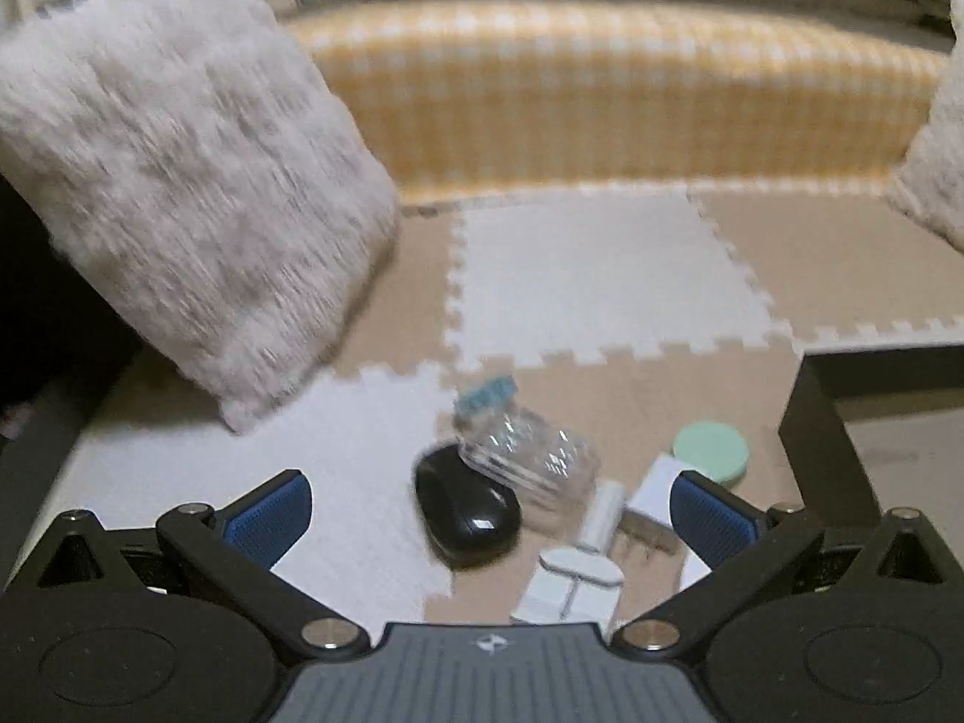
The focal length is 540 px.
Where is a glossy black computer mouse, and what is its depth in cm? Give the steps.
Position in the image: (469, 512)
Edges: (425, 522), (501, 484)
Apparent span = √((501 − 425)² + (522 − 484)²) = 85 px
Actual span ≈ 4.8 cm
Depth = focal length × actual span / apparent span = 540 × 4.8 / 85 = 30.5 cm
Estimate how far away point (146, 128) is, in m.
0.285
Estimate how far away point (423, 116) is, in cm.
56.6
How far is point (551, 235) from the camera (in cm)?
57.4
